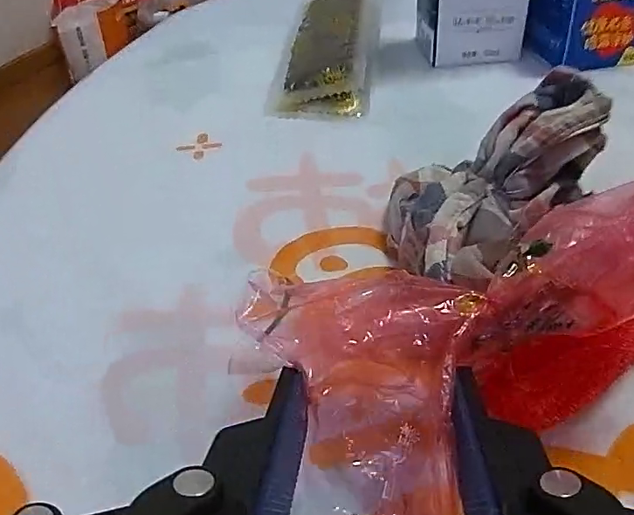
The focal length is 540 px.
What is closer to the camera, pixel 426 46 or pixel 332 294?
pixel 332 294

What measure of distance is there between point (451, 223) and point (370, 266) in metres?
0.041

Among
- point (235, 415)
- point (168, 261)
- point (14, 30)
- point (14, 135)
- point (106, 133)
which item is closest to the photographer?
point (235, 415)

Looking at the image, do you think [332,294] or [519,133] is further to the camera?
[519,133]

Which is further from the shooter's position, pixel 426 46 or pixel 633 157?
pixel 426 46

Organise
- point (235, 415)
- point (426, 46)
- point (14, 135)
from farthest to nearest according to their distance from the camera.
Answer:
point (14, 135)
point (426, 46)
point (235, 415)

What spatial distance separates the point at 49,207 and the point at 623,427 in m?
0.236

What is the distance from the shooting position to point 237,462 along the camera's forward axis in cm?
8.7

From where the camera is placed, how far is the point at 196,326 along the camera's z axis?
175mm

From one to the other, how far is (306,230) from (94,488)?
0.385 ft

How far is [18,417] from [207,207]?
10.8cm

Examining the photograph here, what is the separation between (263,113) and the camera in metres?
0.251

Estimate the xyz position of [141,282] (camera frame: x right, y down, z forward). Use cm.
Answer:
(-6.3, 0.9, 18.7)

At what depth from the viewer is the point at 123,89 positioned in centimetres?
27.5

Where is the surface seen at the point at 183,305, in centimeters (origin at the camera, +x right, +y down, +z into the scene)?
(-4.6, 1.6, 18.0)

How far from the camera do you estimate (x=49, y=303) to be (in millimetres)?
182

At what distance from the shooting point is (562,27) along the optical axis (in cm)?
24.9

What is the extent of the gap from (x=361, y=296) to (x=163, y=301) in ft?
0.278

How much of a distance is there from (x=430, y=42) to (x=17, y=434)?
26.4 centimetres

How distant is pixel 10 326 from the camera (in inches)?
6.89

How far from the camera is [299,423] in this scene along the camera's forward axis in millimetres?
108

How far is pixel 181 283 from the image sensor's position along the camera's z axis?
0.187 m

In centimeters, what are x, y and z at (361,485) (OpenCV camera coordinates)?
(1.1, 6.2, 13.7)
